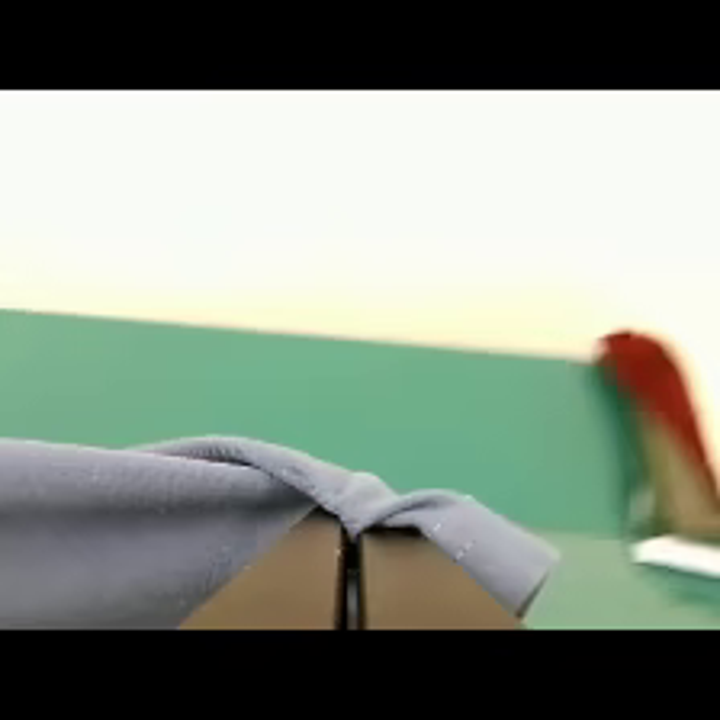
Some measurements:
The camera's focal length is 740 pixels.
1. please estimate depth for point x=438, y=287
87.0 centimetres.
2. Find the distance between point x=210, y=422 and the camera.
75.5 centimetres.
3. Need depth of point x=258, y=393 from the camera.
78.0 centimetres.
